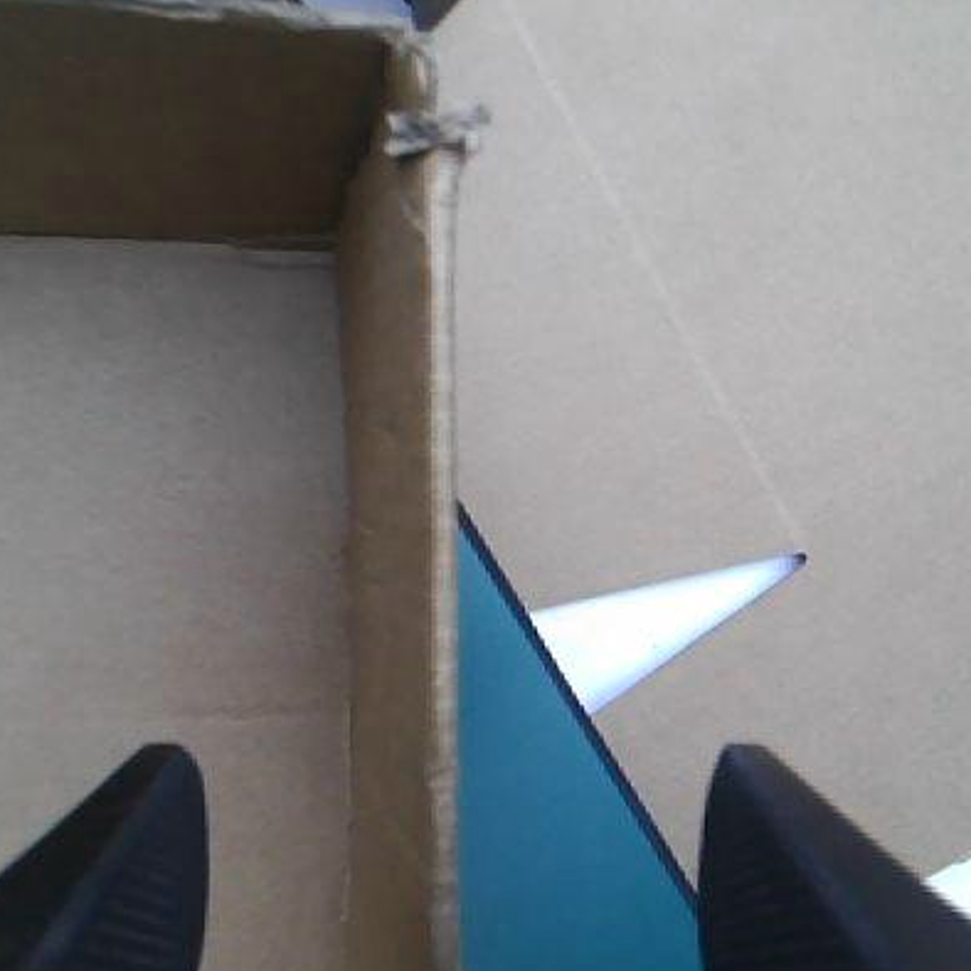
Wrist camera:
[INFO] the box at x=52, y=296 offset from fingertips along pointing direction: 5 in
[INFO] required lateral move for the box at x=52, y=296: left
